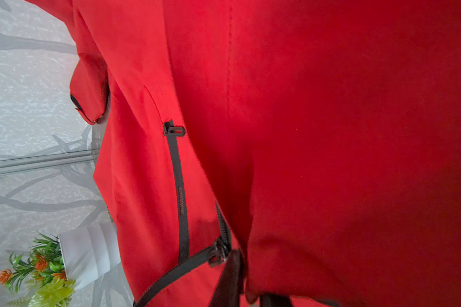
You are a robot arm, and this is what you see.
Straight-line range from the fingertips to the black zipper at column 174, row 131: 14 centimeters.
